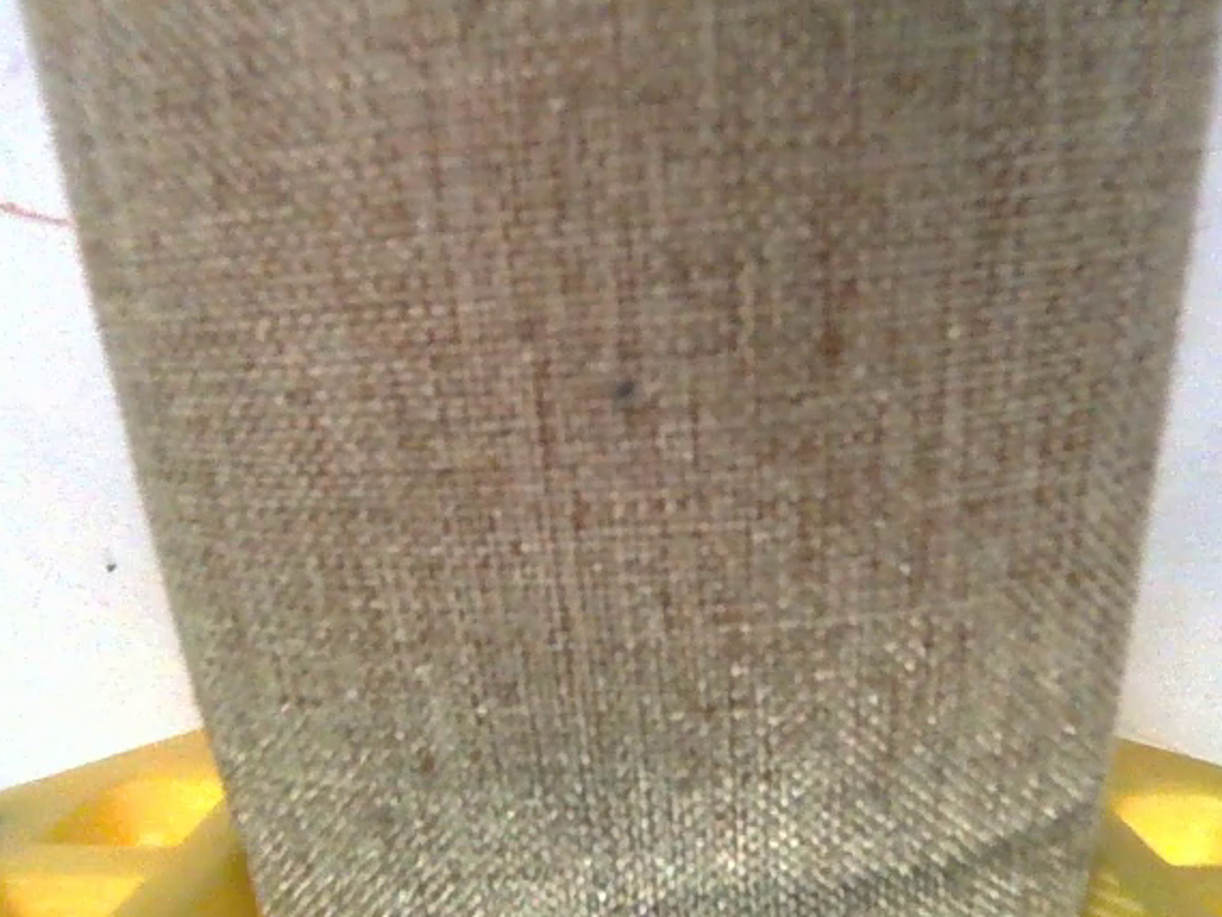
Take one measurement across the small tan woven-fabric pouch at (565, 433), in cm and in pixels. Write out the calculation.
Physical size ≈ 6.2 cm
Edges: (132, 433), (1156, 433)
Size in pixels = 1156 − 132 = 1024 px
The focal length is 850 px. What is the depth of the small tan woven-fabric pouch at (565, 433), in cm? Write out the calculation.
Distance = focal length × physical size / size in pixels = 850 × 6.2 / 1024 = 5.1 cm
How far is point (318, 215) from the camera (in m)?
0.046
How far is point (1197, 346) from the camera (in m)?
0.074
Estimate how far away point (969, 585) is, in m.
0.052
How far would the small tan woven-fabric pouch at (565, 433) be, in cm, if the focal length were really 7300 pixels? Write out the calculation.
Distance = focal length × physical size / size in pixels = 7300 × 6.2 / 1024 = 44.2 cm
